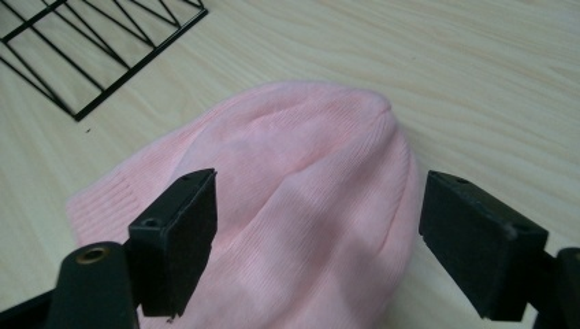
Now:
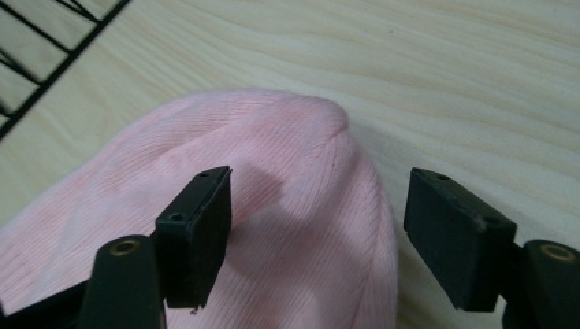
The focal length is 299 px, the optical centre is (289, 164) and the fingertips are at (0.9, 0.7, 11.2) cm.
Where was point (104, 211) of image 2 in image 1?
[215, 151]
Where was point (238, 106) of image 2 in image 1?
[315, 91]
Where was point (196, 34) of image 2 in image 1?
[262, 45]
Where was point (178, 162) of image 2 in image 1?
[267, 125]
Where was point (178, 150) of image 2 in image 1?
[268, 117]
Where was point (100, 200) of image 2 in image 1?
[211, 144]
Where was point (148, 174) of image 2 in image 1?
[245, 131]
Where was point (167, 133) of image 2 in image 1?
[262, 104]
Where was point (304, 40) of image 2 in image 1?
[348, 57]
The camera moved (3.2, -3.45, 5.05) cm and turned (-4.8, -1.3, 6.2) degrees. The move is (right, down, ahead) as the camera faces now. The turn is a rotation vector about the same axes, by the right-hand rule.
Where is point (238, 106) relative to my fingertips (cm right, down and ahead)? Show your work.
Same point in image 1: (315, 91)
Lens distortion: small
Without the rotation = (315, 91) rotated by (4.8, 1.3, -6.2) degrees = (313, 61)
Parallax in x = 313 - 238 = 75 px
Pixels from centre = 313 - 289 = 24 px
Depth = (focal length * move right - pixels from centre * move ahead) / parallax = (299 * 3.2 - 24 * 5.05) / 75 = (956.8 - 121.2) / 75 = 835.6 / 75 = 11.1 cm
Right of the camera = (x - centre x) * depth / focal length = (238 - 289) * 11.1 / 299 = -1.9 cm
Down from the camera = (y - centre y) * depth / focal length = (106 - 164) * 11.1 / 299 = -2.2 cm
Offset = (right, down, depth) - fingertips = (-1.9, -2.2, 11.1) - (0.9, 0.7, 11.2) = (-2.8, -2.9, -0.1) cm
Would closing now pinch that exact spot? no
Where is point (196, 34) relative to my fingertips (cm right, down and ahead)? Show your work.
Same point in image 1: (262, 45)
Lens distortion: small
Without the rotation = (262, 45) rotated by (4.8, 1.3, -6.2) degrees = (253, 19)
Parallax in x = 253 - 196 = 57 px
Pixels from centre = 253 - 289 = -36 px
Depth = (focal length * move right - pixels from centre * move ahead) / parallax = (299 * 3.2 - (-36) * 5.05) / 57 = (956.8 - (-181.8)) / 57 = 1138.6 / 57 = 20.0 cm
Right of the camera = (x - centre x) * depth / focal length = (196 - 289) * 20.0 / 299 = -6.2 cm
Down from the camera = (y - centre y) * depth / focal length = (34 - 164) * 20.0 / 299 = -8.7 cm
Offset = (right, down, depth) - fingertips = (-6.2, -8.7, 20.0) - (0.9, 0.7, 11.2) = (-7.1, -9.4, 8.8) cm
Would closing now pinch that exact spot? no
